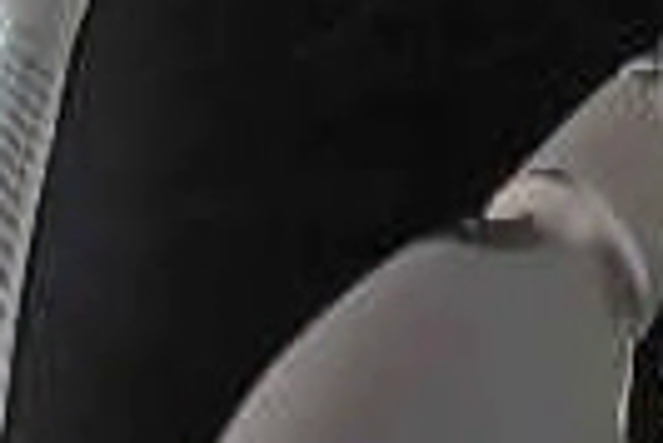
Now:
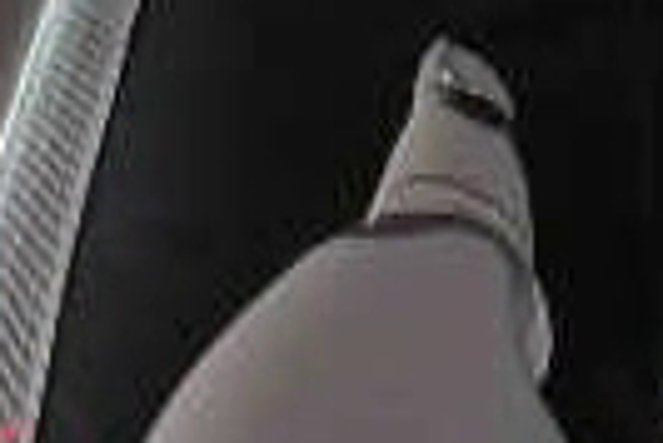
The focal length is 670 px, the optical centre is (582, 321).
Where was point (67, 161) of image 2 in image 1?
[12, 199]
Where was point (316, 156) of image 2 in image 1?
[257, 167]
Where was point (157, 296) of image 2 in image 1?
[108, 327]
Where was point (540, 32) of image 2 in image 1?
[477, 14]
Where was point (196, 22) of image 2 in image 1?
[135, 43]
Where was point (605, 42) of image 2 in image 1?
[543, 16]
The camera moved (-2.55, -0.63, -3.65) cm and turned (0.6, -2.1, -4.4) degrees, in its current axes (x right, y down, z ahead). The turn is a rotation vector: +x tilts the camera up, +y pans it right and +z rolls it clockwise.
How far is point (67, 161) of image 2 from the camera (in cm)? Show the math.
Same point in image 1: (12, 199)
Lens distortion: too large to triangulate
Estimated depth: about 127.8 cm
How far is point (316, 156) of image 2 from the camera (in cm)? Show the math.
Same point in image 1: (257, 167)
Lens distortion: too large to triangulate
Estimated depth: about 98.0 cm
